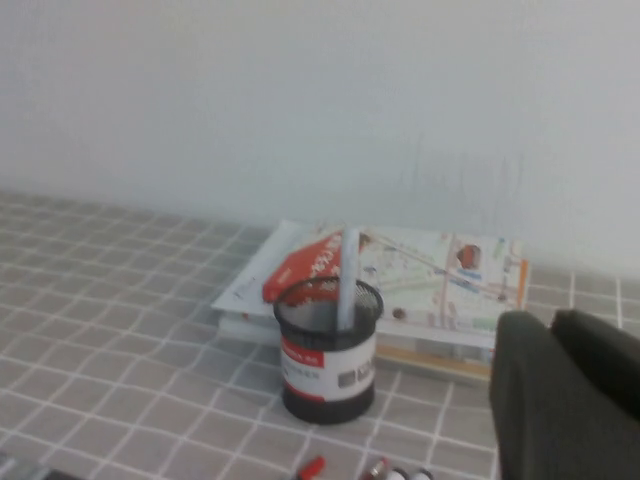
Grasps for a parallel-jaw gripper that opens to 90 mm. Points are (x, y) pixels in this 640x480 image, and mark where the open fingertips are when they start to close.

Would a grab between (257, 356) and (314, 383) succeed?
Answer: No

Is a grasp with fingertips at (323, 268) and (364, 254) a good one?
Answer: Yes

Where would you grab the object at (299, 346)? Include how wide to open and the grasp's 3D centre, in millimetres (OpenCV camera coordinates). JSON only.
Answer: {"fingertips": [[322, 264], [375, 261]], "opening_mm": 46, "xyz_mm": [33, 14, 525]}

